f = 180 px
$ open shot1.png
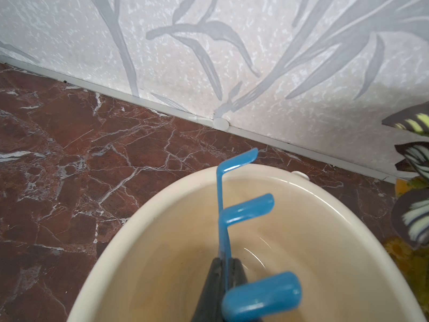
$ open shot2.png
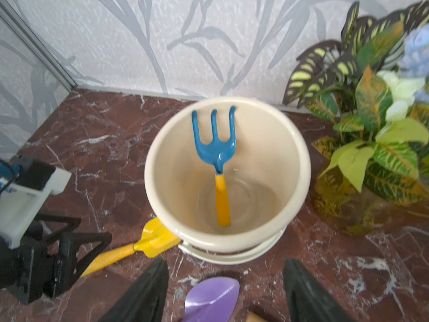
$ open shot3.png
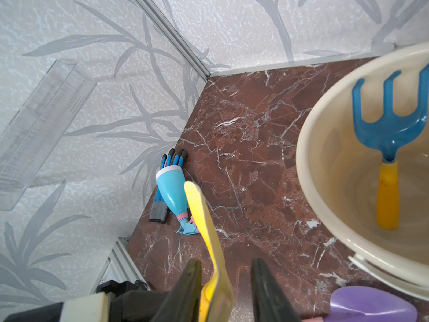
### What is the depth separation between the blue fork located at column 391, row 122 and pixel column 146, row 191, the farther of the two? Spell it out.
five hundred fifty-one millimetres

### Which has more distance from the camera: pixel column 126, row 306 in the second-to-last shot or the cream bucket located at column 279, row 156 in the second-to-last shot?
the cream bucket located at column 279, row 156 in the second-to-last shot

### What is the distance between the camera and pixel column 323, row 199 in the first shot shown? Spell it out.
one hundred forty-two millimetres

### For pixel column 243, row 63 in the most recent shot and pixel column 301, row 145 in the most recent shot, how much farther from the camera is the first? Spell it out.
four hundred thirty-seven millimetres

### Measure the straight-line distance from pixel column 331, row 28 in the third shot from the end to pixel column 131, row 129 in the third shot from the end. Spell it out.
three hundred eighty millimetres

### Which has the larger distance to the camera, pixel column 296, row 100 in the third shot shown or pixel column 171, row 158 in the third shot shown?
pixel column 171, row 158 in the third shot shown

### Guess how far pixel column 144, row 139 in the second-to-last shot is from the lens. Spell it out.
five hundred twenty-three millimetres

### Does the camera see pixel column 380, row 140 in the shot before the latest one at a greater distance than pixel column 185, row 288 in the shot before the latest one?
no

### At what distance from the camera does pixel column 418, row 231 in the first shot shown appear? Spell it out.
ninety-eight millimetres

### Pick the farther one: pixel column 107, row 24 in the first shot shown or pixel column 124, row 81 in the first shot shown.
pixel column 124, row 81 in the first shot shown

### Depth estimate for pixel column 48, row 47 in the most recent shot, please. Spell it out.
four hundred ninety-nine millimetres

